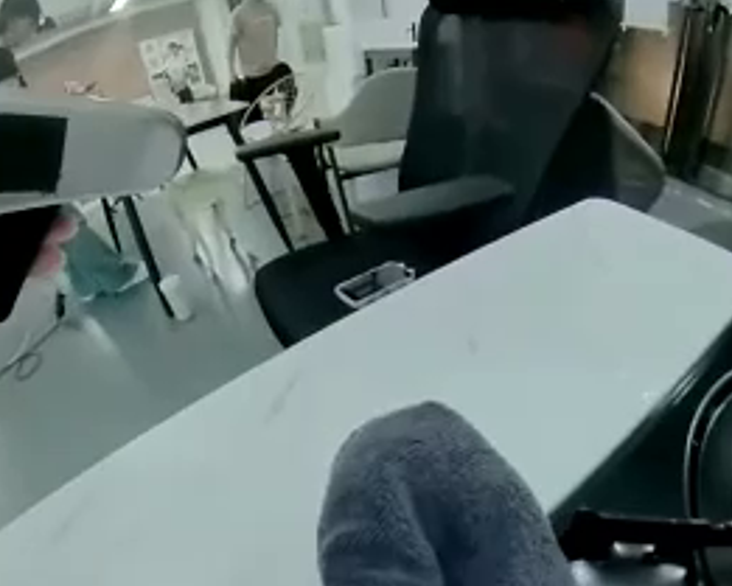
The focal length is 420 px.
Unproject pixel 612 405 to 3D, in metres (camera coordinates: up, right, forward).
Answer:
(-0.064, 0.157, 0.237)

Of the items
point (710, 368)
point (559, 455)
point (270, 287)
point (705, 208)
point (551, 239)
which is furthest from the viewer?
point (705, 208)

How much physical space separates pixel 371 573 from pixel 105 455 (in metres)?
1.544

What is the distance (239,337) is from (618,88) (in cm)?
307.4

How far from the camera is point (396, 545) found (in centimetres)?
8.9

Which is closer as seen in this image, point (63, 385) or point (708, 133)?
point (63, 385)

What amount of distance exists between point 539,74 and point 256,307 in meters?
1.416

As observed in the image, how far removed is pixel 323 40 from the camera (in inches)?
167.04

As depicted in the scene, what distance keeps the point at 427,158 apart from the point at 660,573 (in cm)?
102.6

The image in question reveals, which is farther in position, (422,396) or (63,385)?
(63,385)

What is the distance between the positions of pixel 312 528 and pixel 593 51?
81.2 centimetres

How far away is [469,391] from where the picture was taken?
0.263m

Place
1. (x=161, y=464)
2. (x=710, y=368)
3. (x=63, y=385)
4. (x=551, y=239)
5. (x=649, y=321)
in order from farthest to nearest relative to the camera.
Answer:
1. (x=63, y=385)
2. (x=551, y=239)
3. (x=649, y=321)
4. (x=161, y=464)
5. (x=710, y=368)

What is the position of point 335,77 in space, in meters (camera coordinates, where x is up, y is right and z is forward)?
(2.178, -0.317, 4.318)

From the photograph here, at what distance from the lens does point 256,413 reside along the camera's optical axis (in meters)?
0.271

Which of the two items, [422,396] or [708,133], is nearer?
[422,396]

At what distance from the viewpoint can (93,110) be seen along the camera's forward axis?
10.5 cm

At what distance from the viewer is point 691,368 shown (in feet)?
0.480

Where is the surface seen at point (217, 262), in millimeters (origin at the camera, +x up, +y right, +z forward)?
(183, -782, 2268)

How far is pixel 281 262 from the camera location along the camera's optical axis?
42.66 inches

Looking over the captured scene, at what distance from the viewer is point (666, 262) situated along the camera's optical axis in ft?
1.216

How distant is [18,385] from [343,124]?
72.74 inches

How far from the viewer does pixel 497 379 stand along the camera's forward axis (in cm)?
26.8
